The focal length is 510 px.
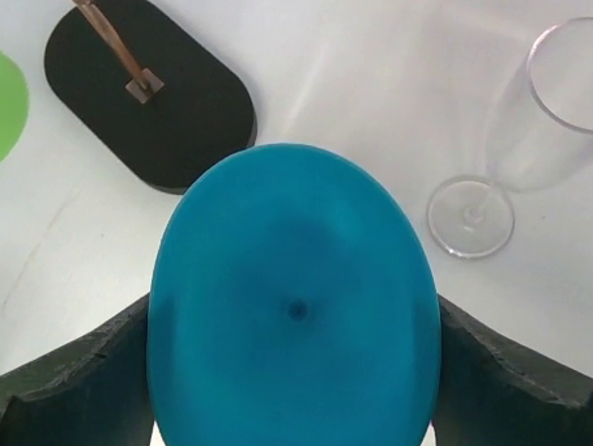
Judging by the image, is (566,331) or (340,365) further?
(566,331)

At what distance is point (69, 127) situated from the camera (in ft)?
1.51

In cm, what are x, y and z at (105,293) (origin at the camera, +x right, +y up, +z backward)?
(-15.6, -5.8, -41.5)

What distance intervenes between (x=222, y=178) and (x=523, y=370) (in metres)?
0.08

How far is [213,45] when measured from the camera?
0.47 m

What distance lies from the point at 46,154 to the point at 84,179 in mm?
45

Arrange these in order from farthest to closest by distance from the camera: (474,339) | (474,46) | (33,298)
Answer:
(474,46), (33,298), (474,339)

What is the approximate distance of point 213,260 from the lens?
124 millimetres

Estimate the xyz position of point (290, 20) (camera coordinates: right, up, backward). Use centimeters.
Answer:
(-0.5, 18.5, -47.4)

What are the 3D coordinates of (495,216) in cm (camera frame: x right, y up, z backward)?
(15.9, 0.5, -40.6)

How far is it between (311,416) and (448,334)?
0.04m

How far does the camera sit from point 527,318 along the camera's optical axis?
384mm

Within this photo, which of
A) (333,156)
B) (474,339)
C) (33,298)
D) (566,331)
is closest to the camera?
(474,339)

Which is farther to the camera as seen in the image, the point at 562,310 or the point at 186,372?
the point at 562,310

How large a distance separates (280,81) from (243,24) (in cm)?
7.0

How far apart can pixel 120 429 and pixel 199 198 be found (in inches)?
2.17

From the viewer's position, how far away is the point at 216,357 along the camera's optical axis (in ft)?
0.39

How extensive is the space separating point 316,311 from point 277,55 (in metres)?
0.38

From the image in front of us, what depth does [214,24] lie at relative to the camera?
47.9 centimetres

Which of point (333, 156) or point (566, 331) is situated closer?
point (333, 156)

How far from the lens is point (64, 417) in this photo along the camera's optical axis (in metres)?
0.08

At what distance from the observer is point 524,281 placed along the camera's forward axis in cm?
39.2

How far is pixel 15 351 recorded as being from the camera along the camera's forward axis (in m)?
0.41
